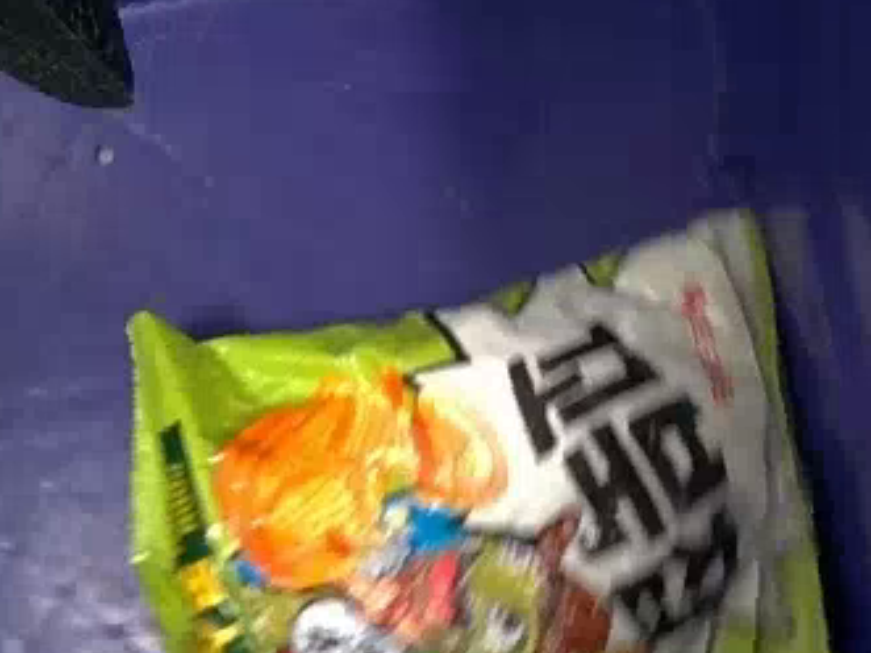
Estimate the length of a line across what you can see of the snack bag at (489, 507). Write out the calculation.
True size ≈ 22.8 cm
Edges: (137, 568), (793, 455)
Apparent size = √((793 - 137)² + (568 - 455)²) = 666 px
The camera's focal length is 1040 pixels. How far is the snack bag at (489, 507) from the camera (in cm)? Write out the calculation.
Depth = focal length × true size / apparent size = 1040 × 22.8 / 666 = 35.6 cm
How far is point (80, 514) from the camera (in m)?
0.395
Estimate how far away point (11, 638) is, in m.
0.390
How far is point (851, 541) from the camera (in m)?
0.346
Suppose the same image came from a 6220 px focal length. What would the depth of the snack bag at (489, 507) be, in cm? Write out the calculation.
Depth = focal length × true size / apparent size = 6220 × 22.8 / 666 = 212.9 cm
